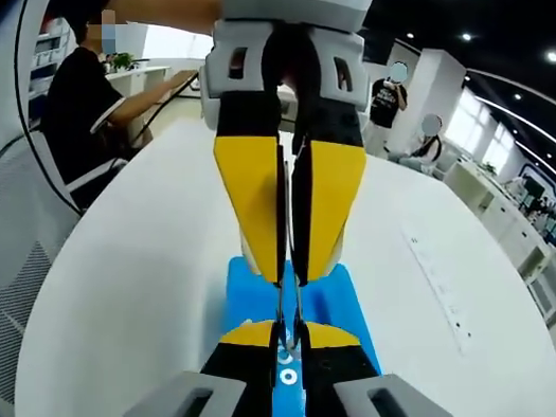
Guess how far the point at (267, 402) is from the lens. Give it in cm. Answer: 4.7 cm
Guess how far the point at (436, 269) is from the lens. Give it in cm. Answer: 33.6 cm
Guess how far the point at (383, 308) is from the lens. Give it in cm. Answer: 24.9 cm
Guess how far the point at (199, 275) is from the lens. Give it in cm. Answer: 23.6 cm
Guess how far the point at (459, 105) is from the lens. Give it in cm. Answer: 299.8 cm
